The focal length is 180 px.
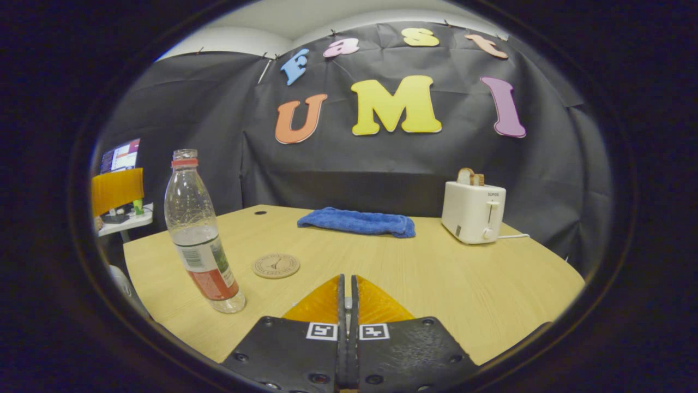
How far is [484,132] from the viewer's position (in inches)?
16.97

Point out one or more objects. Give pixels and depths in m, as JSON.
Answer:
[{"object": "folded blue towel", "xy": [357, 222], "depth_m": 0.525}, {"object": "pale wooden table", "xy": [436, 284], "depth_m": 0.231}, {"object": "round light wooden coaster", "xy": [276, 266], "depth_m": 0.282}]

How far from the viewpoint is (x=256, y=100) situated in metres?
0.85

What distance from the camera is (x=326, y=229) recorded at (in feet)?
1.71

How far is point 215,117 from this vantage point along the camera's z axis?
71.4 centimetres

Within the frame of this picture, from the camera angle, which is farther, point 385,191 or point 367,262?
point 385,191

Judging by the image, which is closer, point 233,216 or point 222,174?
point 233,216

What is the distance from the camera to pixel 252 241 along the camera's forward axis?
39.0cm

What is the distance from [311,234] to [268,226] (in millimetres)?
170

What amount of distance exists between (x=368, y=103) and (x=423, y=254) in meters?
0.66

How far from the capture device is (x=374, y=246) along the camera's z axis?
39.7 cm

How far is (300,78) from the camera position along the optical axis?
2.409ft

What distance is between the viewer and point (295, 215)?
670 millimetres

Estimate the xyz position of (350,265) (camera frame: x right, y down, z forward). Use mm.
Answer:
(-1, 139, 310)

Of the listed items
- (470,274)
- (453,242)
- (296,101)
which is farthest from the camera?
(296,101)

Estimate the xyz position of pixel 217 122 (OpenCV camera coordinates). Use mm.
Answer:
(-829, -554, 735)

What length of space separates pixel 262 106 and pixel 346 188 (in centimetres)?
83.7

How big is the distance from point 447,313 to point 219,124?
4.330 feet
